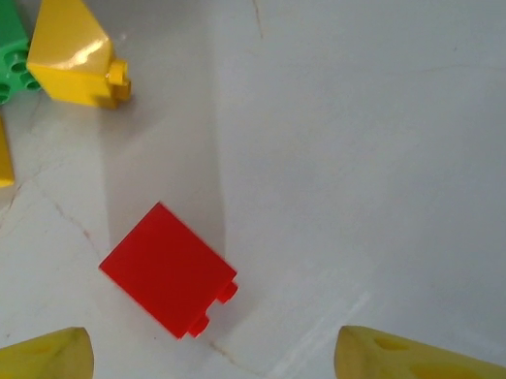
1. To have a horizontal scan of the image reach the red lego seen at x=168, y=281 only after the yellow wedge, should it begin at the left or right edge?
left
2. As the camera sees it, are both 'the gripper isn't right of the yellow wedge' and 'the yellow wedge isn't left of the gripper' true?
no
